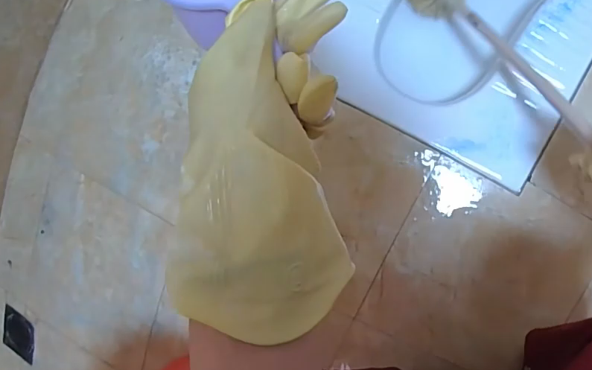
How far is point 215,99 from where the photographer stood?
225 millimetres

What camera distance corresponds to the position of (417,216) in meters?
0.639

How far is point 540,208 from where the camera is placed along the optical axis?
60.4 centimetres

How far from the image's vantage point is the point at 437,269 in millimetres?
633

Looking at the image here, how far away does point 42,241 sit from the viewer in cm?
78.6

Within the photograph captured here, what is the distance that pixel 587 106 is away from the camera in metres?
0.572

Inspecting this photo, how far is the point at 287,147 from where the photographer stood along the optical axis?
225mm

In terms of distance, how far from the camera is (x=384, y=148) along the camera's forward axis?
643mm
